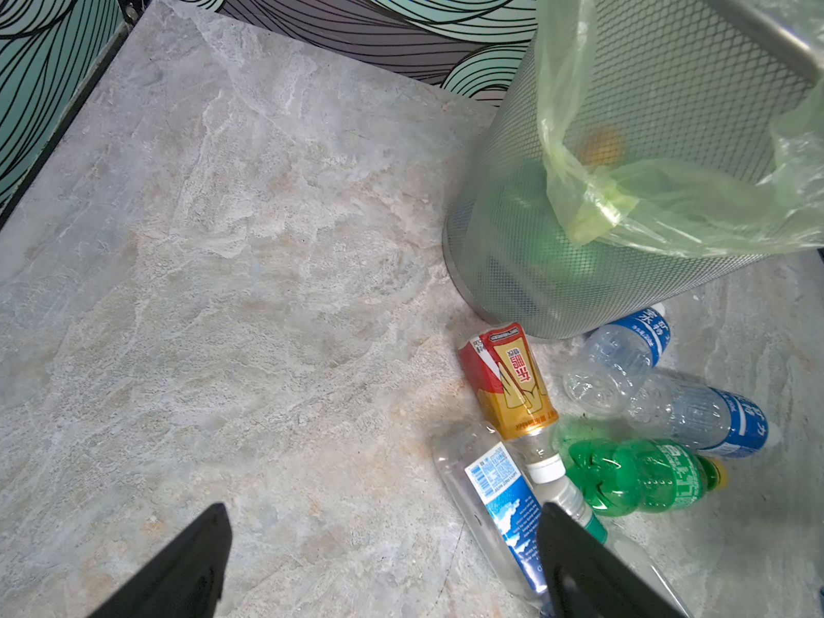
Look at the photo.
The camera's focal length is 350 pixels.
Prompt: From the middle of the image, which direction, left or right, should a sideways sweep go so that it reaches the border having never met the green bottle seen at x=636, y=475?
Response: left

Prompt: Which side of the gripper, from the camera's view, would a correct description put the green bottle seen at x=636, y=475 on, right or left?
Response: right

